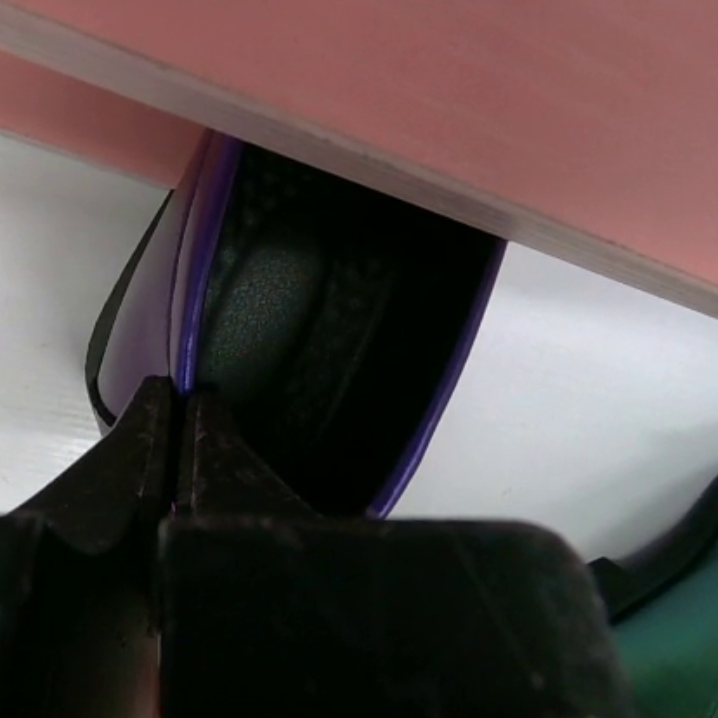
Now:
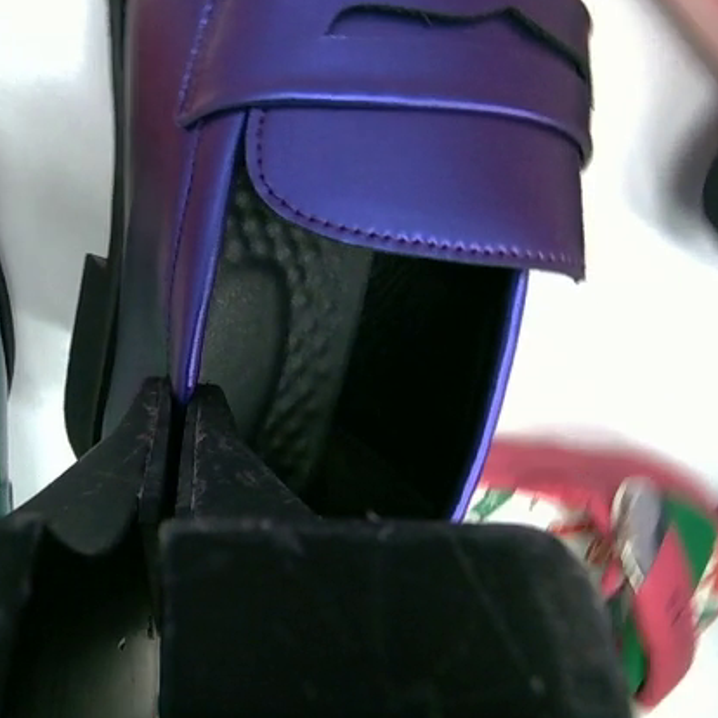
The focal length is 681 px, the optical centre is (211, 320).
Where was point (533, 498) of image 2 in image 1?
out of view
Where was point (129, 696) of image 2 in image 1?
on the gripper
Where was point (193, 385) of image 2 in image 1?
on the gripper
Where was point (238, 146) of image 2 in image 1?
moved
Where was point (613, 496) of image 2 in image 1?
out of view
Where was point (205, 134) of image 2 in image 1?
moved
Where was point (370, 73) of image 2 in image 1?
out of view
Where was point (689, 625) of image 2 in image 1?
out of view
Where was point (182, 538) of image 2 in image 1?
on the gripper
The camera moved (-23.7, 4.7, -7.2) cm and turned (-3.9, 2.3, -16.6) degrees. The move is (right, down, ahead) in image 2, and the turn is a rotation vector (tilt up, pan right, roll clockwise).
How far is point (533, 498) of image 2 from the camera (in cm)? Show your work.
Match in image 1: out of view, so can't triangulate
Depth ≈ 32.3 cm
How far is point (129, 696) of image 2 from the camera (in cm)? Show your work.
Match in image 1: it moves with the camera, so can't triangulate
Depth ≈ 7.3 cm
